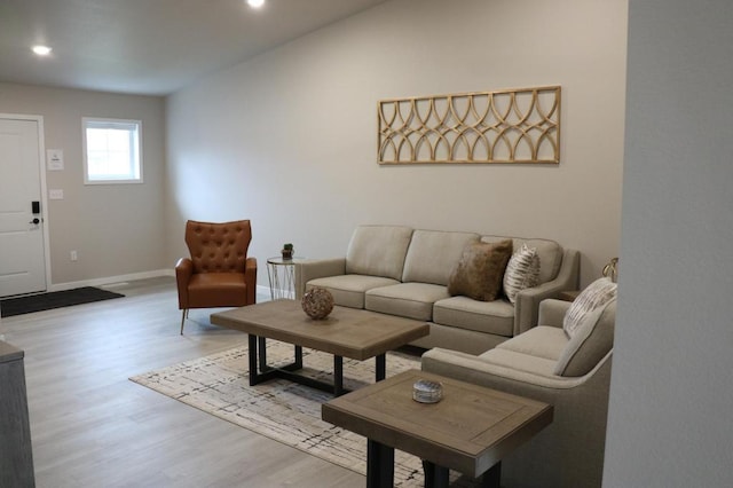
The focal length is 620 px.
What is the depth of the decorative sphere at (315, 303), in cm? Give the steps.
Endpoints: (317, 287), (317, 320)
True span ≈ 20.7 cm
Apparent span = 320 - 287 = 33 px
Depth = focal length * true span / apparent span = 620 * 20.7 / 33 = 388.9 cm
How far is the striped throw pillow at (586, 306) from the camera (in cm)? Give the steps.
Endpoints: (563, 330), (615, 282)
True span ≈ 36.0 cm
Apparent span = sqrt((615 - 563)^2 + (330 - 282)^2) = 71 px
Depth = focal length * true span / apparent span = 620 * 36.0 / 71 = 314.4 cm
